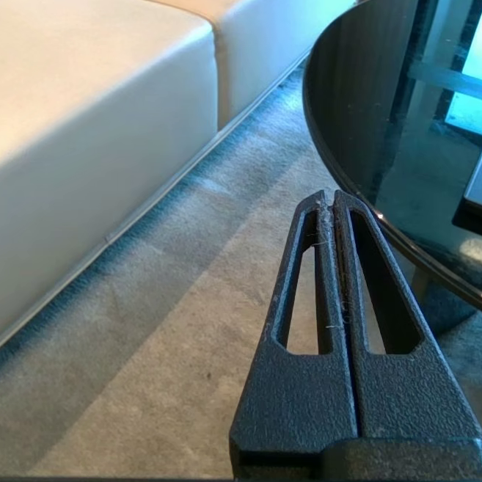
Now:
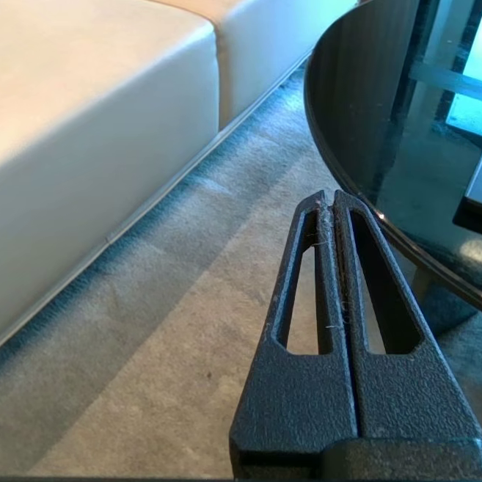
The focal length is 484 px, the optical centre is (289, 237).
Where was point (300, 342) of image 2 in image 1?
[300, 342]
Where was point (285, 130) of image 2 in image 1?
[284, 129]
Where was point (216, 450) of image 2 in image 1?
[215, 450]
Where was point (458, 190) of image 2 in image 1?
[457, 189]
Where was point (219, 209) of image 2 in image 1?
[218, 209]
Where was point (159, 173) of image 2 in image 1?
[158, 173]
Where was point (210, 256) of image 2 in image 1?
[210, 256]
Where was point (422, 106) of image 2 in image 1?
[421, 105]
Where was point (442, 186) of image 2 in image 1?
[441, 186]
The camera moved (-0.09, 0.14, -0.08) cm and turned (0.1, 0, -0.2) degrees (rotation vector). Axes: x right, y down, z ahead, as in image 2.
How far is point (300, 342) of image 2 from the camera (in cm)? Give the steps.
In image 1: (300, 342)
Lens distortion: small
Without the rotation = (300, 342) rotated by (-0.1, 0, 0.2) degrees = (300, 343)
Disparity in y = 343 - 342 = 1 px, too small to triangulate
Estimated depth: about 91.3 cm
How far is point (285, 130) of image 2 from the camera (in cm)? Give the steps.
In image 1: (284, 129)
Lens distortion: small
Without the rotation = (284, 129) rotated by (-0.1, 0, 0.2) degrees = (284, 130)
Disparity in x = 284 - 285 = -1 px, too small to triangulate
Estimated depth: about 136.4 cm
